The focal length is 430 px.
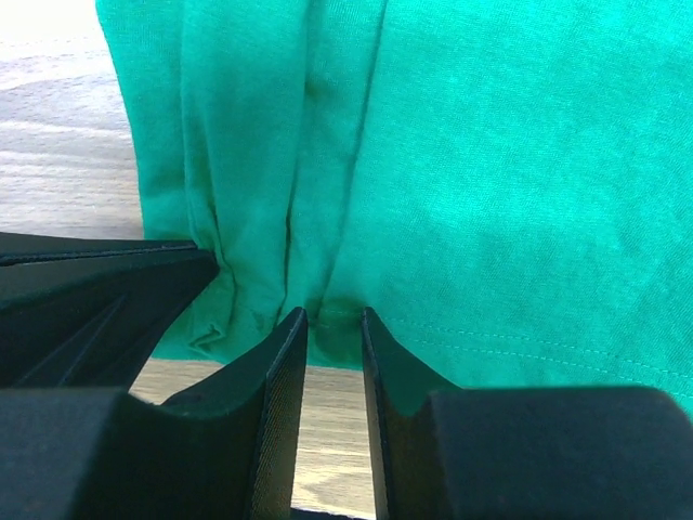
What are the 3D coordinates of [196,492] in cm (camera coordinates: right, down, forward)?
(-2.0, 3.0, 5.5)

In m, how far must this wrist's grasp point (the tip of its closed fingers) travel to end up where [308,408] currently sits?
0.052

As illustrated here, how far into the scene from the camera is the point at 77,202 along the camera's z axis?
0.159 metres

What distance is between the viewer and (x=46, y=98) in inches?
5.74

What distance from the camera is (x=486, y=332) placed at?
0.145 meters

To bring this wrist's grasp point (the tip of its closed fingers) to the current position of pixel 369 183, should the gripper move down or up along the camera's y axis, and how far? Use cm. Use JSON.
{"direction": "up", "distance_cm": 4.4}

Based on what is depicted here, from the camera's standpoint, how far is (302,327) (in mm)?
135

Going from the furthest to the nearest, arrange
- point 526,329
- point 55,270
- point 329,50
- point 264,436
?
1. point 526,329
2. point 329,50
3. point 55,270
4. point 264,436

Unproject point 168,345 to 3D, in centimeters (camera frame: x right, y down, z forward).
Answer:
(-7.0, 3.2, 16.4)

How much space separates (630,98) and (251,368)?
0.122 metres

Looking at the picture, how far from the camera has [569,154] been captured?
12.2cm

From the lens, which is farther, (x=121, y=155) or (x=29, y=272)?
(x=121, y=155)

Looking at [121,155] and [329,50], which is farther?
[121,155]

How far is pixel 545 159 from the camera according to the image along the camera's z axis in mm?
124

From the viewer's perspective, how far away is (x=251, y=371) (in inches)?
3.59

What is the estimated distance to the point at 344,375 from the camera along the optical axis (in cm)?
16.9

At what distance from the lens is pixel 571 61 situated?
0.114 metres

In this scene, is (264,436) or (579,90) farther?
(579,90)

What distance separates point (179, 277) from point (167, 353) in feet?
0.158

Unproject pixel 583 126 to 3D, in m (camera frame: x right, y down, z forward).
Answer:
(0.066, -0.039, 0.119)

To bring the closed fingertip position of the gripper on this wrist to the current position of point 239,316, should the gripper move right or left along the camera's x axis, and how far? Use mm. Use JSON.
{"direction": "left", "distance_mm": 35}

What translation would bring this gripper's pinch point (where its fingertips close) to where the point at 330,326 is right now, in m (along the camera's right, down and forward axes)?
(-0.001, 0.004, 0.005)

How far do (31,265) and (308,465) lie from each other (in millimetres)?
141

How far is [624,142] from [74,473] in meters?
0.141

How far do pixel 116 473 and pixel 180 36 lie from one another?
125 mm

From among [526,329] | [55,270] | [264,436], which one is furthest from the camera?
[526,329]

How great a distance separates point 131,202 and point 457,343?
0.421 ft
